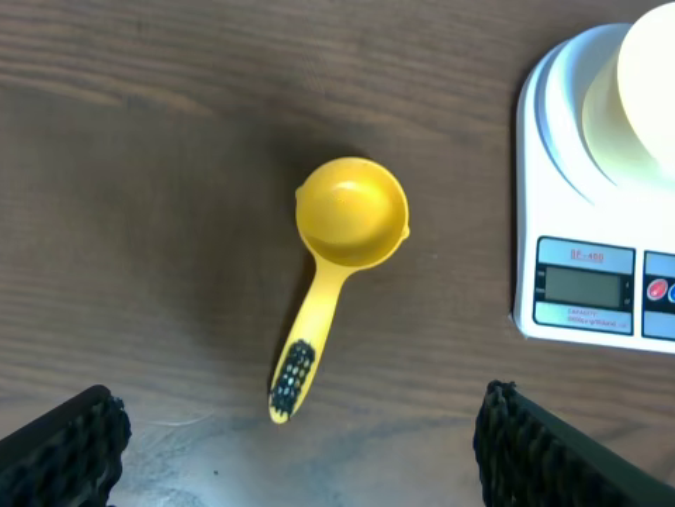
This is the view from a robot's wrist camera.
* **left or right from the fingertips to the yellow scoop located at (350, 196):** right
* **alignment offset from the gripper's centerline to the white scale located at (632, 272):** right by 8.2 inches / down by 2.6 inches
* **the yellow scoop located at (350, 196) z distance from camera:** 11.3 inches
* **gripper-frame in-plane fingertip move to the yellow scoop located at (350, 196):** right by 1.1 inches / down by 0.9 inches
